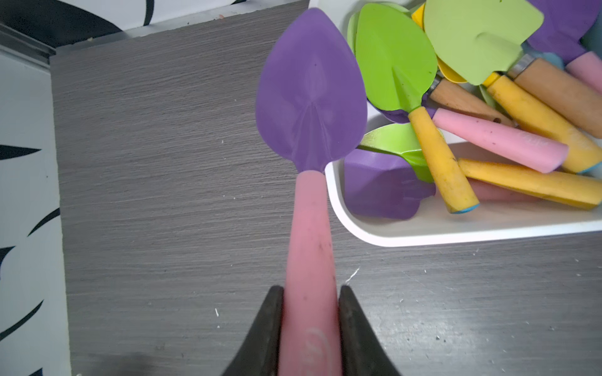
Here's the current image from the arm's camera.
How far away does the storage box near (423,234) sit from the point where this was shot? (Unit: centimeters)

About 17.6 cm.

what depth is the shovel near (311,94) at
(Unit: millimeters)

About 119 mm.

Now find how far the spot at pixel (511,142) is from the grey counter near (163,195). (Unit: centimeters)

About 39.2 cm.

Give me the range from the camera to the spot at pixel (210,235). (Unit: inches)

About 11.0 in.

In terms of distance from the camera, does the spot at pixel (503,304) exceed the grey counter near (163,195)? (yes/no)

No.

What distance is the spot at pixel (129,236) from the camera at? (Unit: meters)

About 0.299 m.

